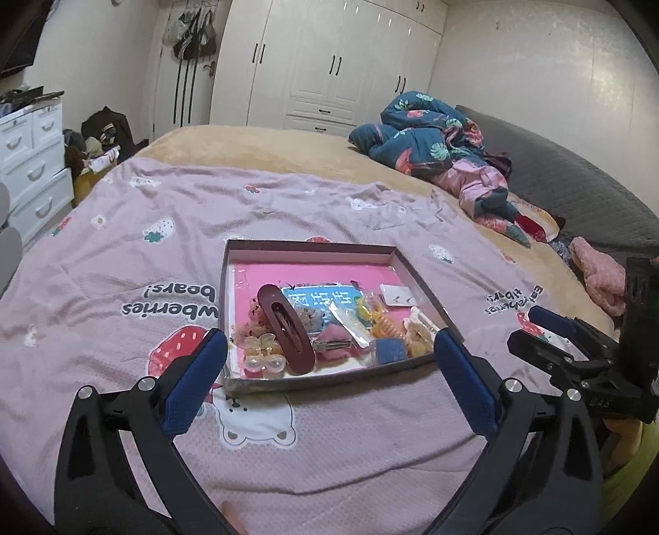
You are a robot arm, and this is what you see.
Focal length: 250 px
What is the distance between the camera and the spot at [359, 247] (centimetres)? 44.4
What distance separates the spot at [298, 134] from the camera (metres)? 1.478
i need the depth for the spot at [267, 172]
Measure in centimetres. 71.3
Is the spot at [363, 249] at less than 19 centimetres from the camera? no
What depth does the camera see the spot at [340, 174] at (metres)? 0.897
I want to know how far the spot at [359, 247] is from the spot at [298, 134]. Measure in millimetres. 1329
